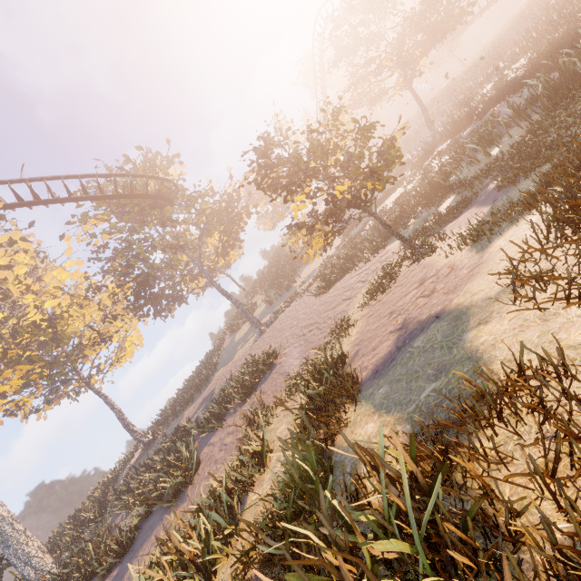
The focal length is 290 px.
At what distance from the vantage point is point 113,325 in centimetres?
2628

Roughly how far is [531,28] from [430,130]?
14.1m

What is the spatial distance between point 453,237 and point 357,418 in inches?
256

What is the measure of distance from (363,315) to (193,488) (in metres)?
9.16

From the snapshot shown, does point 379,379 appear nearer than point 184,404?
Yes

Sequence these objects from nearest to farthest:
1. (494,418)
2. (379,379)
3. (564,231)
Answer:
(494,418)
(564,231)
(379,379)

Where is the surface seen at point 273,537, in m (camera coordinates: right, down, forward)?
(-0.29, 4.33, 5.08)

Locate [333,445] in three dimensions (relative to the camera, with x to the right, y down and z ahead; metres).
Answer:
(0.76, 2.73, 5.12)

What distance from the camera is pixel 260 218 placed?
47.6 meters

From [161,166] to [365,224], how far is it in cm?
1856

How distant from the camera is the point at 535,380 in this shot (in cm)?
311

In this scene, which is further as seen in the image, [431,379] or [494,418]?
[431,379]

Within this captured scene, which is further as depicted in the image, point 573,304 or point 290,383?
point 290,383

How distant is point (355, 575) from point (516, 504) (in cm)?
165

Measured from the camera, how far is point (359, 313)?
1224 centimetres

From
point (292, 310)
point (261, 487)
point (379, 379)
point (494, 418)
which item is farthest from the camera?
point (292, 310)

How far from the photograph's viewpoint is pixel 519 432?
282 centimetres

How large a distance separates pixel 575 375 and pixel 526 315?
1.52 meters

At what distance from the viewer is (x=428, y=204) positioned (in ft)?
48.3

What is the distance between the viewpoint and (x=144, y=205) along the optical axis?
23781 millimetres

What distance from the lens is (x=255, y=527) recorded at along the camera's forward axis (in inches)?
171

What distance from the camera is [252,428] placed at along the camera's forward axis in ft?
37.2

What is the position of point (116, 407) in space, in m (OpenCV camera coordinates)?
(-16.33, 10.96, 27.28)
